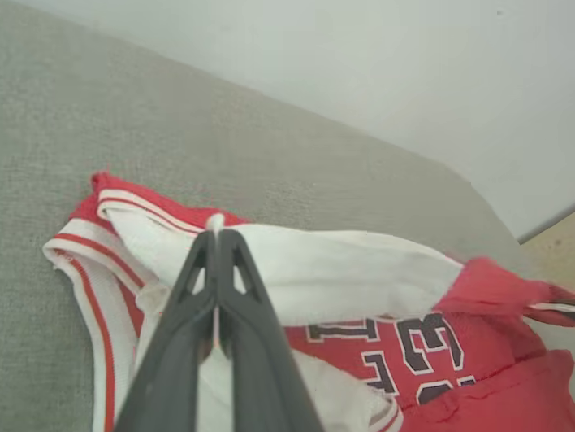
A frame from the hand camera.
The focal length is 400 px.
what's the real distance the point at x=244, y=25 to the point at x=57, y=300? The distance from the point at x=244, y=25 to the point at x=57, y=300 is 483 mm.
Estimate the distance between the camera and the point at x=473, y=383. Relative to the camera, the point at x=473, y=383 sits at a depth of 301 mm.
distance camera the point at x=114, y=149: The camera depth at the point at x=114, y=149 is 232 mm.
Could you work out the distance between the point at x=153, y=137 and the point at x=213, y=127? The direct distance between the point at x=153, y=137 and the point at x=213, y=127 works out to 70 mm.
